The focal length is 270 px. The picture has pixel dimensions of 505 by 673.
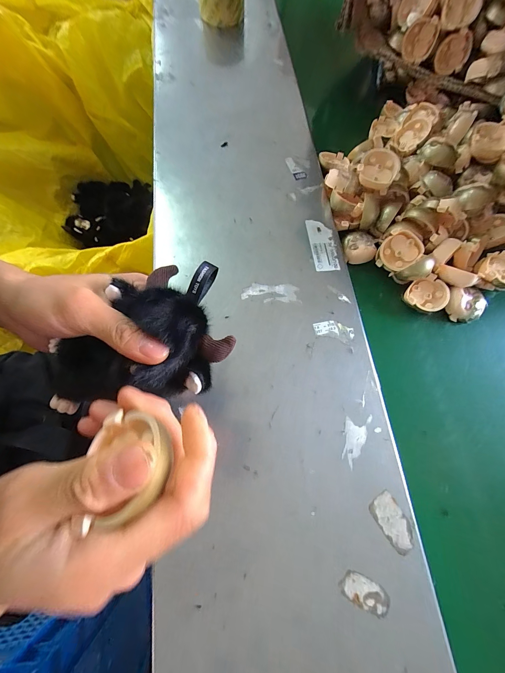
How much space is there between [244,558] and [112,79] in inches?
39.43

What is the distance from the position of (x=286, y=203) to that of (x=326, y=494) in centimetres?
35.9

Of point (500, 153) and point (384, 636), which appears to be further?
point (500, 153)

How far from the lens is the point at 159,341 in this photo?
0.543ft

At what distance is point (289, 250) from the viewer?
35.1 centimetres

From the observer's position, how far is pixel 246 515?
0.25 meters

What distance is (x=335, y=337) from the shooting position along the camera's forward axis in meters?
0.31

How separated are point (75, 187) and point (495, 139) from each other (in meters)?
0.92

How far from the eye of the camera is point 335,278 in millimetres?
337

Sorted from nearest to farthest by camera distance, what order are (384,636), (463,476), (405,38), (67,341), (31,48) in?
(67,341)
(384,636)
(463,476)
(405,38)
(31,48)

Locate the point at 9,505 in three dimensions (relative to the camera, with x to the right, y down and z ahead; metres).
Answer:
(-0.098, 0.069, 0.110)

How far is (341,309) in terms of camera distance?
32.4cm

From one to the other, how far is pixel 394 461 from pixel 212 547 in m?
0.19

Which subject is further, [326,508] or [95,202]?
[95,202]

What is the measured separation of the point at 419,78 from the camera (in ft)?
1.48

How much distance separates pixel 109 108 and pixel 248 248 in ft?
2.30

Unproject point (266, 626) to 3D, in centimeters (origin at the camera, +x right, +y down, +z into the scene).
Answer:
(1.1, 23.9, 22.4)

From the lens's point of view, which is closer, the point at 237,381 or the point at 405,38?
the point at 237,381

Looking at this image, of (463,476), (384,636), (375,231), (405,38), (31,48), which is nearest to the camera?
(384,636)

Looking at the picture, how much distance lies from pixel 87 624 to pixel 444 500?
2.159 ft

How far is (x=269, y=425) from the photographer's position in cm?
27.5

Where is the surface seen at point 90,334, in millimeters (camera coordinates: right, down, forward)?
(-100, -1, 167)

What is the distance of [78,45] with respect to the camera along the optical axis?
63.6cm
